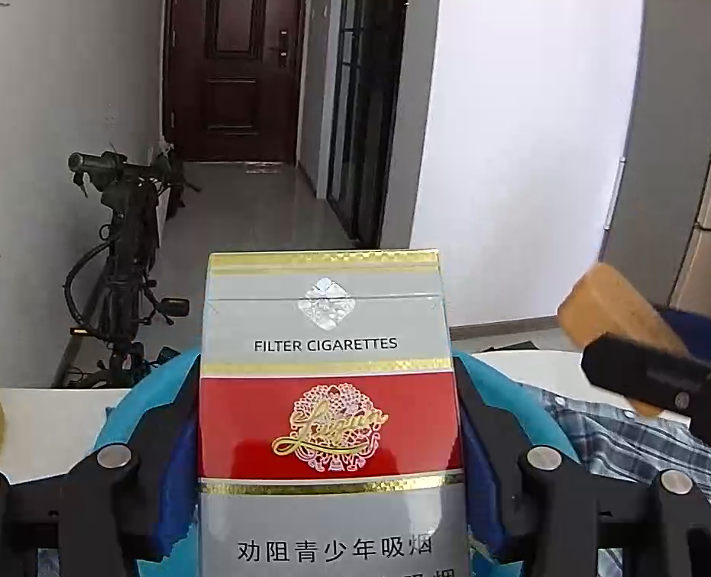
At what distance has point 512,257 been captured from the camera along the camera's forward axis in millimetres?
1827

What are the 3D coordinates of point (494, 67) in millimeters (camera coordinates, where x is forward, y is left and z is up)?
(1420, -484, 739)

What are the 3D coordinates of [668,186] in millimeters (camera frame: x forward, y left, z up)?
(1498, -1223, 362)

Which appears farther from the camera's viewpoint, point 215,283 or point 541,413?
point 541,413

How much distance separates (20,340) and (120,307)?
1.400 feet

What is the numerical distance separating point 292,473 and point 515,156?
170.9 centimetres

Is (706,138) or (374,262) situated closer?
(374,262)

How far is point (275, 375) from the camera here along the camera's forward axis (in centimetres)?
9.6

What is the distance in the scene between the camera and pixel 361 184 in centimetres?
267.0

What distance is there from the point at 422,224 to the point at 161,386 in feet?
4.616

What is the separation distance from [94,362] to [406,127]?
57.02 inches

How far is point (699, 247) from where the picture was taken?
4.611 ft

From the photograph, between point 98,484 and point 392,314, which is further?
point 392,314

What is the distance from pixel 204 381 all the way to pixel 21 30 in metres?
1.408

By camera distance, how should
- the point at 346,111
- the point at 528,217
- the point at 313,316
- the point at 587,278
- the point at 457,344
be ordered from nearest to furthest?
the point at 313,316
the point at 587,278
the point at 528,217
the point at 457,344
the point at 346,111

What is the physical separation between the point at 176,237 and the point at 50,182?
4.202 ft

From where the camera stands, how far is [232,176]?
3.745 m

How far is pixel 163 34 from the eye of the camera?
3.295 m

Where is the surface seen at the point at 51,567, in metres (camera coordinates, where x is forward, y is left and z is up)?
(0.240, 0.211, -0.209)

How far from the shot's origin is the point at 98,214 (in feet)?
6.344

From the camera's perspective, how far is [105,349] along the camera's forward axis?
1604 mm

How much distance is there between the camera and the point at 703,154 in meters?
1.302

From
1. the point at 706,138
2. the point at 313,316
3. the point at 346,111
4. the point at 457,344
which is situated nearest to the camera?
the point at 313,316
